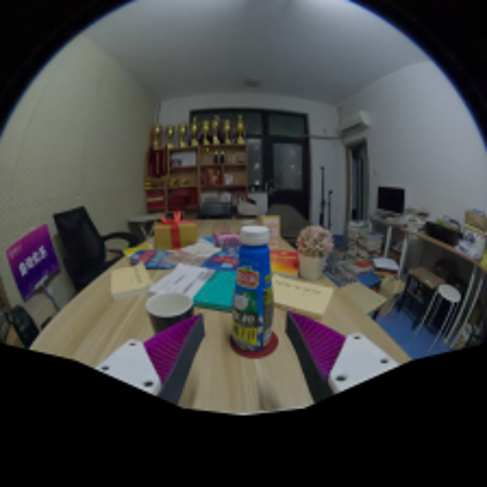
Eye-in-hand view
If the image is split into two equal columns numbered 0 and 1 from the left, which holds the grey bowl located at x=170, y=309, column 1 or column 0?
Column 0
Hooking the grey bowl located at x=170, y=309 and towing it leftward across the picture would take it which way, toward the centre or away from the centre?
Away from the centre
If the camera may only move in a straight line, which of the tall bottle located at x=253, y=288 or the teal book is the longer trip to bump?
The teal book
